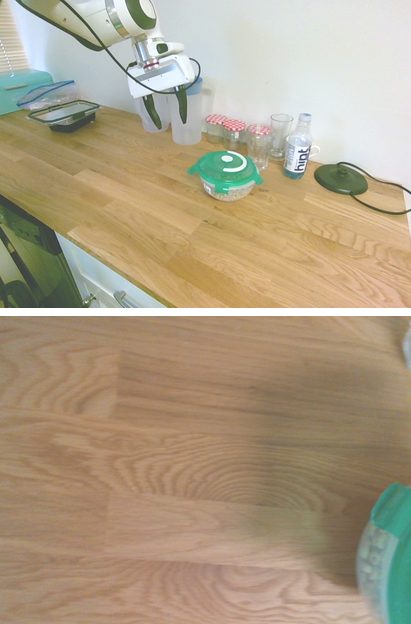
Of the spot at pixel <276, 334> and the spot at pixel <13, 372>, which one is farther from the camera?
spot at pixel <276, 334>
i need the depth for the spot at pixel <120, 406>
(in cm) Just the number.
32.3
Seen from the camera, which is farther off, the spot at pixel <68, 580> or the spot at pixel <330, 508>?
spot at pixel <330, 508>
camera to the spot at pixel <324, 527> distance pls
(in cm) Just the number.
37.1
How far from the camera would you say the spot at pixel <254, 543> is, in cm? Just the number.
35.1
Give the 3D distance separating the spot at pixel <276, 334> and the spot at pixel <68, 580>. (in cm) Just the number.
27.8
